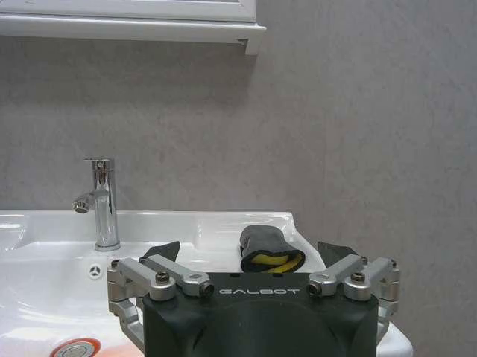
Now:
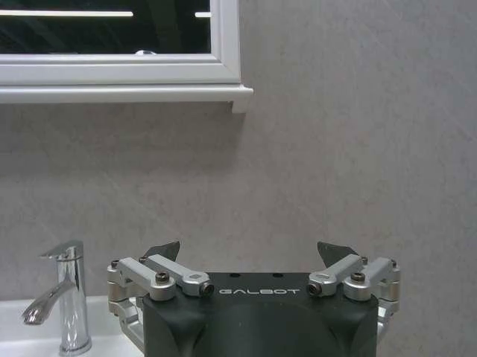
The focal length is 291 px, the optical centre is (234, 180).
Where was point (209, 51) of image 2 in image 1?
out of view
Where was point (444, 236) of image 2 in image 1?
[427, 175]
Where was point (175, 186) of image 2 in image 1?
[192, 118]
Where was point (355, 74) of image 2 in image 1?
[359, 23]
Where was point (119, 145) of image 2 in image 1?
[144, 79]
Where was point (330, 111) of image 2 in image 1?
[334, 57]
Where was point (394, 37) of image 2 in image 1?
out of view
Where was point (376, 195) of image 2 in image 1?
[369, 135]
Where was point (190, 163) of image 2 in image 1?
[206, 99]
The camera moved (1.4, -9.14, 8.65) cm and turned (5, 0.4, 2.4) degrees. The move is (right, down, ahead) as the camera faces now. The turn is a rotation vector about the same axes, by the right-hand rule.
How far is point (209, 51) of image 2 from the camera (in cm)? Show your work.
In image 1: out of view, so can't triangulate
Estimated depth ≈ 49.8 cm
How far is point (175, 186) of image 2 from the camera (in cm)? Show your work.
In image 1: (192, 118)
Lens distortion: small
Without the rotation = (192, 118) rotated by (-5, -0.4, -2.4) degrees = (189, 146)
Shift in y = 146 − 186 = -40 px
Pixels from centre = 146 − 180 = -34 px
Depth = (focal length × move down − pixels from centre × move ahead) / shift = (291 × (-9.14) − (-34) × 8.65) / (-40) = (-2659.74 − (-294.1)) / (-40) = -2365.64 / (-40) = 59.1 cm
